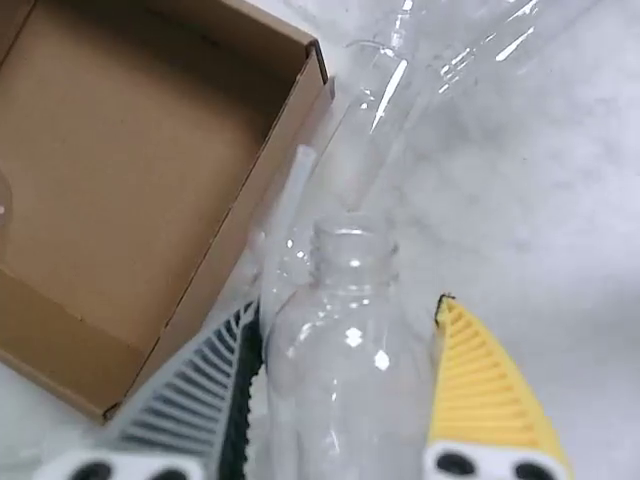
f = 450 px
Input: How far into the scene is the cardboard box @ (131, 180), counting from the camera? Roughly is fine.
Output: 0.20 metres
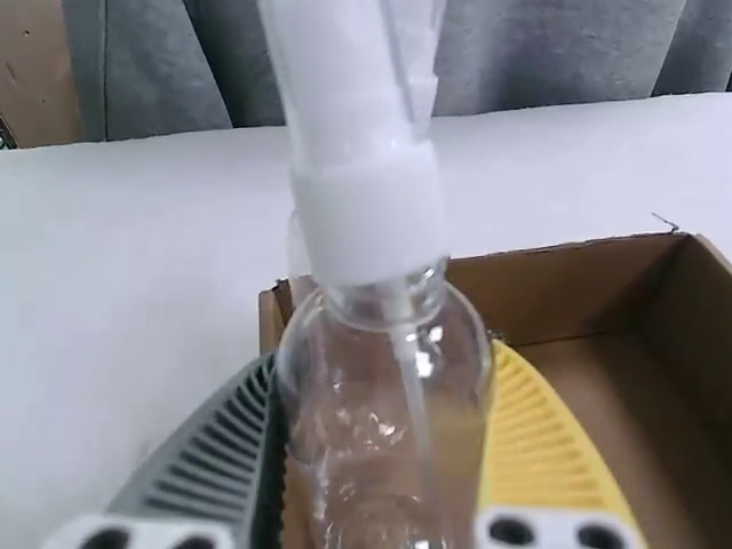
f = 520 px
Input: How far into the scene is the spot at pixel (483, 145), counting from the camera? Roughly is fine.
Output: 0.34 metres
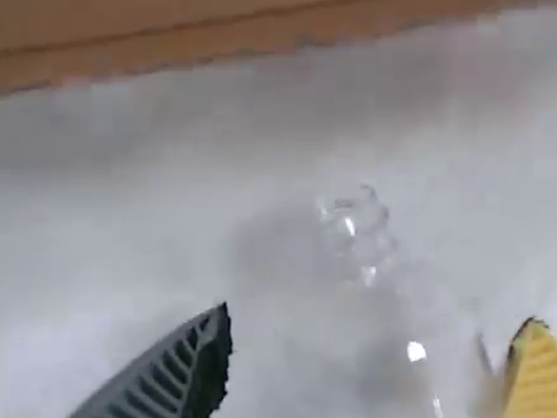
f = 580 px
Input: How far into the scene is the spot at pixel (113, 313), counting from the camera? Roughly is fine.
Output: 0.13 metres
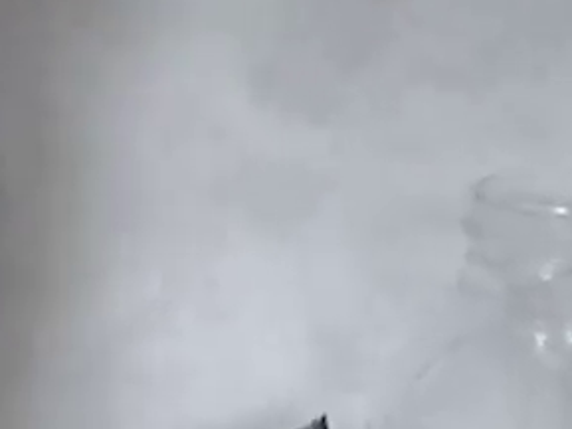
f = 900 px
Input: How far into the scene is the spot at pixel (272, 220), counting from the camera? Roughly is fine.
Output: 0.12 metres
